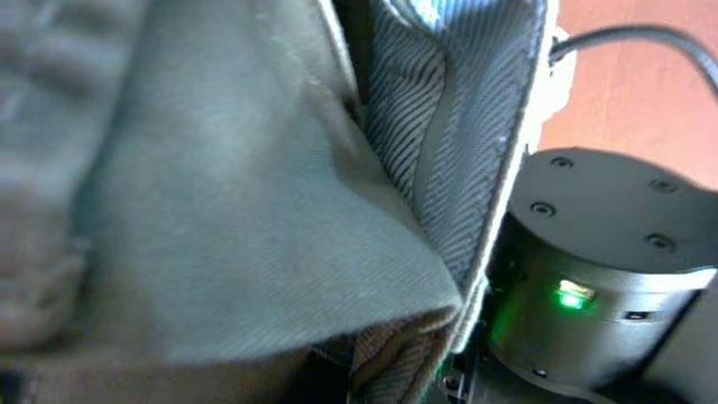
Question: distance camera the point at (591, 213)
Answer in a sentence.
Answer: The point at (591, 213) appears at a camera distance of 97 millimeters.

Question: Which one is closer up, the point at (627, 19) or the point at (614, 296)? Answer in a sentence.
Answer: Checking the point at (627, 19) against the point at (614, 296), the one with less depth is the point at (614, 296).

Question: I'm checking: the point at (530, 181) further than 300 millimeters from the camera? Return a boolean.
Answer: False

Question: Estimate depth: the point at (660, 89). Answer in a sentence.
Answer: From the viewpoint of this photo, the point at (660, 89) is 658 millimeters away.

Question: If I'm looking through this camera, how far away is the point at (517, 370)? Answer in a sentence.
Answer: The point at (517, 370) lies at roughly 112 millimeters from the camera.

